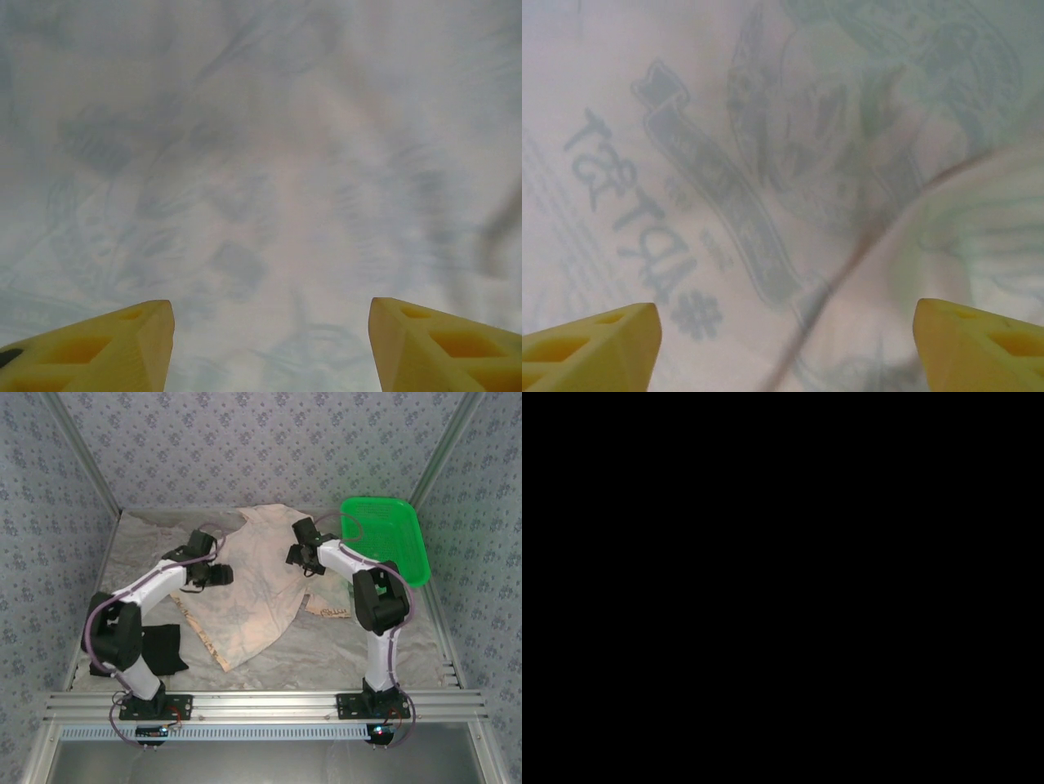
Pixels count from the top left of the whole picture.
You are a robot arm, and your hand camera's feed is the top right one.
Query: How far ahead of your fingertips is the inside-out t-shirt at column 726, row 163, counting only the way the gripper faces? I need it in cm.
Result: 6.3 cm
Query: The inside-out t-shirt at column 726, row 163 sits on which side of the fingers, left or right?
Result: left
